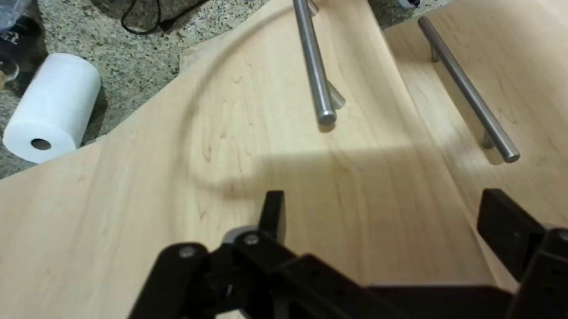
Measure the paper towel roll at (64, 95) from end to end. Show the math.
Real size: about 31.7 cm
Endpoints: (28, 160), (85, 60)
Size in pixels = sqrt((85 - 28)^2 + (160 - 60)^2) = 115 px
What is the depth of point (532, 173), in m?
0.29
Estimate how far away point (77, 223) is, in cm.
43.4
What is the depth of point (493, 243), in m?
0.15
